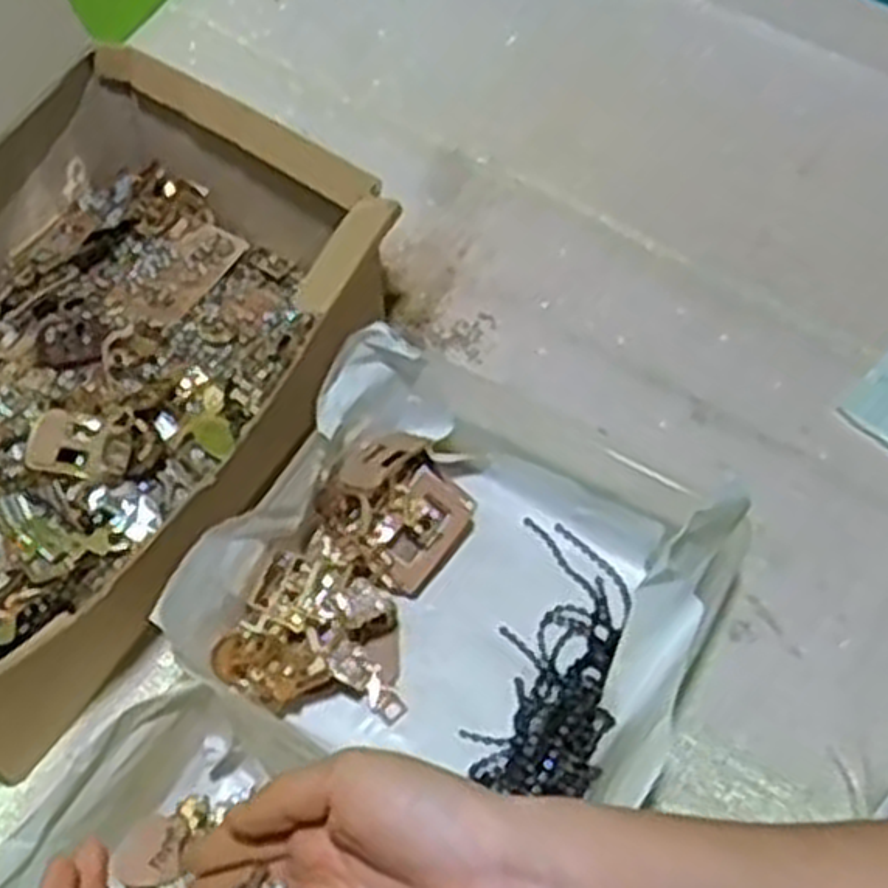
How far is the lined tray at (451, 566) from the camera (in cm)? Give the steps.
Edges: (196, 542), (664, 767)
Physical size ≈ 24.1 cm
Size in the image = sqrt((664 - 196)^2 + (767 - 542)^2) = 519 px
Focal length ≈ 1190 px
Distance = focal length * physical size / size in the image = 1190 * 24.1 / 519 = 55.3 cm
